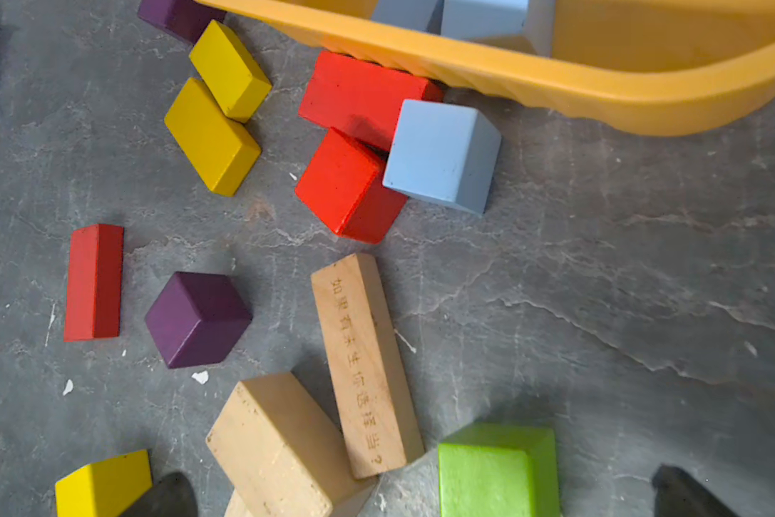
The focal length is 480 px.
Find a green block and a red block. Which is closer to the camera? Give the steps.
Green block: pixel (497, 461), depth ~ 13.7 cm
Red block: pixel (98, 242), depth ~ 27.0 cm
Comparison: 13.7 < 27.0
Answer: green block
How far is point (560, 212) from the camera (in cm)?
16.9
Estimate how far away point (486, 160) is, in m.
0.173
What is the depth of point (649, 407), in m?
0.148
